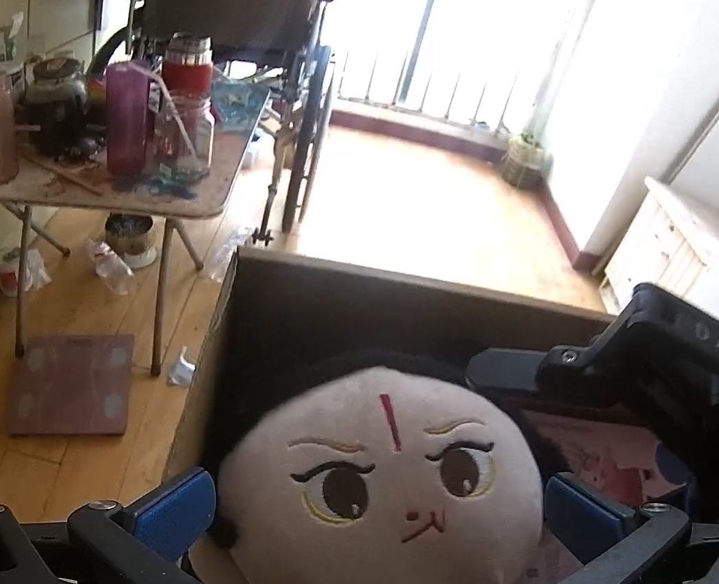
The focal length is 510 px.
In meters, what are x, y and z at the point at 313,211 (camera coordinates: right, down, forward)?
(-0.144, -0.253, 1.592)

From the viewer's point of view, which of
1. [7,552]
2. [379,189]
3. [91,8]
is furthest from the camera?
[379,189]

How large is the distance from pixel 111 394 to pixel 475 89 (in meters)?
1.96

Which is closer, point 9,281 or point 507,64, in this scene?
point 9,281

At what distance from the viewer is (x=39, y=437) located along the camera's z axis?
0.74 m

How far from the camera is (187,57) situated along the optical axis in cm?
65.0

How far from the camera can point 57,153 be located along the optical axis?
65.1 centimetres

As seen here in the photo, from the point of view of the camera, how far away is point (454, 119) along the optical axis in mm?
2253

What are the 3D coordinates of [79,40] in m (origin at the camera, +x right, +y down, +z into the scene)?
(-0.712, -0.664, 1.065)

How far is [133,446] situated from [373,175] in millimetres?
1358

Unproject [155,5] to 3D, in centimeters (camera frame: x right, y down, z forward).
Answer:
(-49.1, -70.9, 104.5)

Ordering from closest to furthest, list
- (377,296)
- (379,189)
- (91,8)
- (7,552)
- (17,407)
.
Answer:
1. (7,552)
2. (377,296)
3. (17,407)
4. (91,8)
5. (379,189)

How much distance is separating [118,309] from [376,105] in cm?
159.8

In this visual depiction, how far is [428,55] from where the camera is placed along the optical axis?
2075mm

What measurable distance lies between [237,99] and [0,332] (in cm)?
67.9

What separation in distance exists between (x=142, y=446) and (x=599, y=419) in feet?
2.45

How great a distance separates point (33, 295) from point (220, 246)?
0.48m

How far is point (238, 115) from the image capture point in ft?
2.87

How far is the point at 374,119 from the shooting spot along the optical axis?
215.6 cm

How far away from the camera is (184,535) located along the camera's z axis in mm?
109

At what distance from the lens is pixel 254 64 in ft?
3.98

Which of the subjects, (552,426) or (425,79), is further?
(425,79)

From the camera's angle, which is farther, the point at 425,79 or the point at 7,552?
the point at 425,79
